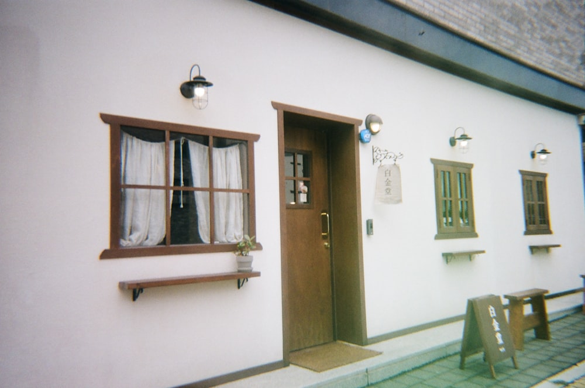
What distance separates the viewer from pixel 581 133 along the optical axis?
11.5m

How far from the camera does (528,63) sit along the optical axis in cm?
938

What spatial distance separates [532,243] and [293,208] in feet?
19.9

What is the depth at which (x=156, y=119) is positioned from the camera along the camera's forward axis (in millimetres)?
4301

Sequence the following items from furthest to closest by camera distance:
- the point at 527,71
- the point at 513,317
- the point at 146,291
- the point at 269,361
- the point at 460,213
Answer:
the point at 527,71
the point at 460,213
the point at 513,317
the point at 269,361
the point at 146,291

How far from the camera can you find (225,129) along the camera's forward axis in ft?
15.6

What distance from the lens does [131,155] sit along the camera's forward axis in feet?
13.7

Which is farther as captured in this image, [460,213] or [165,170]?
[460,213]

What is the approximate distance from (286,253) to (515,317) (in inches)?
133

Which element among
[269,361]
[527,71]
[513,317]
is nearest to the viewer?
[269,361]

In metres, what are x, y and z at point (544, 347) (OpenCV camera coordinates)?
(3.55, 2.16, 6.23)

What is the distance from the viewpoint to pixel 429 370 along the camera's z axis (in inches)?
211

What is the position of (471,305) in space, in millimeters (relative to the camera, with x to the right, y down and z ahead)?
(2120, 1318, 5242)

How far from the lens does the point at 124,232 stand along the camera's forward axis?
13.5 feet

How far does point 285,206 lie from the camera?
5543mm

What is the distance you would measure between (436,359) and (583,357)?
6.28 ft

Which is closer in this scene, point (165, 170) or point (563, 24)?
point (165, 170)

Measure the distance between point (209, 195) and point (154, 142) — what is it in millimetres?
782

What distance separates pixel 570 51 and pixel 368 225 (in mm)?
8417

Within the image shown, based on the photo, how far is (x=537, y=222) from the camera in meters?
9.49

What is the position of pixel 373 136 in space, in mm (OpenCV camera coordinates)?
(1166, -834, 6363)

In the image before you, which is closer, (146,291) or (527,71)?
(146,291)

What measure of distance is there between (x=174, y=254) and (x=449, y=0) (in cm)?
643
